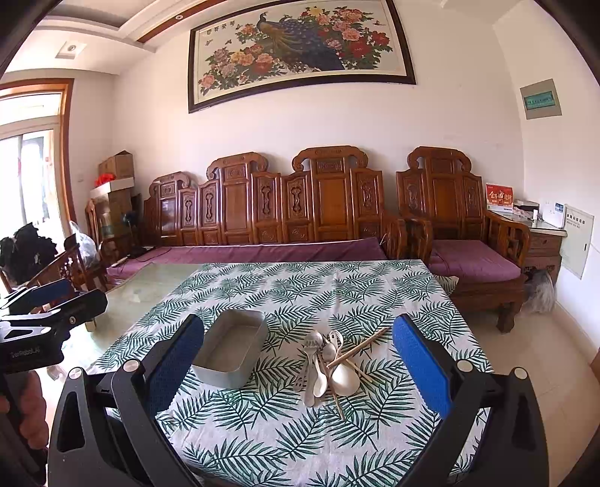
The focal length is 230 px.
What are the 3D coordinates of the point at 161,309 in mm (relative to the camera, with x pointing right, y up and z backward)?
(-466, -191, -666)

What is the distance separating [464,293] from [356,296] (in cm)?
62.7

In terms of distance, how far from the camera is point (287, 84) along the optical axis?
1.351 meters

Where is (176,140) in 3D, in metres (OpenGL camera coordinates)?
(-1.080, 0.992, -1.650)

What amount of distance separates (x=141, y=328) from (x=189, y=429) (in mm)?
411

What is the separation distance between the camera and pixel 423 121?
1265mm

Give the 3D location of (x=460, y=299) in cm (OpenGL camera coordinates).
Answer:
(75.4, -21.5, -86.9)

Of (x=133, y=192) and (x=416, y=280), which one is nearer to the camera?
(x=416, y=280)

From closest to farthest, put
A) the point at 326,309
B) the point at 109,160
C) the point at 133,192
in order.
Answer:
the point at 326,309
the point at 109,160
the point at 133,192

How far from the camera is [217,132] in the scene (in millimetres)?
1576

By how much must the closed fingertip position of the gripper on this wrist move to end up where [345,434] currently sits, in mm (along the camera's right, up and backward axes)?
(73, -250, -145)

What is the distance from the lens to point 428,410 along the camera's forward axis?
279 millimetres

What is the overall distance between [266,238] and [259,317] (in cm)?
112.0

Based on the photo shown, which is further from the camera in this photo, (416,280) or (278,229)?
(278,229)

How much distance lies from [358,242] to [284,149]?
2.755ft

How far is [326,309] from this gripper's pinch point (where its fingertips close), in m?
0.512

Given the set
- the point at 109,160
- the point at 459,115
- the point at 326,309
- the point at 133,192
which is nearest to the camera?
the point at 326,309

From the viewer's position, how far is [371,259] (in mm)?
1185

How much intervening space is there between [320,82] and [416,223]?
1183mm

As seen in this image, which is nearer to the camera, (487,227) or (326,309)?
(326,309)

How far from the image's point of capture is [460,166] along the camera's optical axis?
127.4 centimetres

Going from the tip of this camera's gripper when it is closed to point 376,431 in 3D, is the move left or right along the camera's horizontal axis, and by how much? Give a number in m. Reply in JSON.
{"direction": "right", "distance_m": 0.122}

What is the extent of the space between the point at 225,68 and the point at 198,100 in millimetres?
351

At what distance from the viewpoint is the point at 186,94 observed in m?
1.489

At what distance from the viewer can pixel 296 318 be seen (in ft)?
1.958

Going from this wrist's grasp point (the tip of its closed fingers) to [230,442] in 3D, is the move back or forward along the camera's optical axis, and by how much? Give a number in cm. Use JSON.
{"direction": "forward", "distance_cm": 13.7}

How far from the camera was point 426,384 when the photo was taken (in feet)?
0.237
